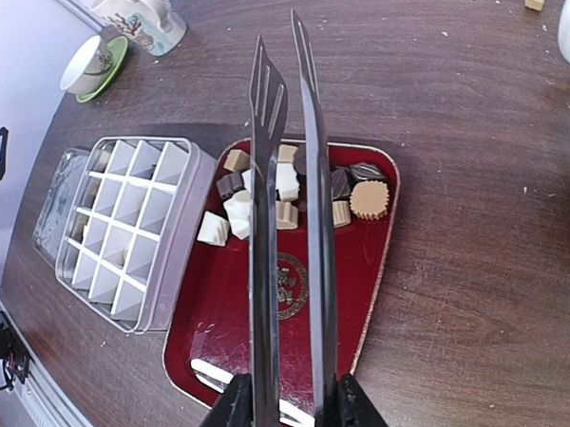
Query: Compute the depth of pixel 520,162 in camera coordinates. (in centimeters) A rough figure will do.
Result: It's roughly 20 cm from the lens.
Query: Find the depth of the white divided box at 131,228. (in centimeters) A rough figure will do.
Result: 28 cm.
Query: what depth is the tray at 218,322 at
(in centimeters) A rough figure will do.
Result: 27 cm or so.
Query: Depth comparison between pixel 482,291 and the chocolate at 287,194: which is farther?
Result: The chocolate at 287,194 is the more distant one.
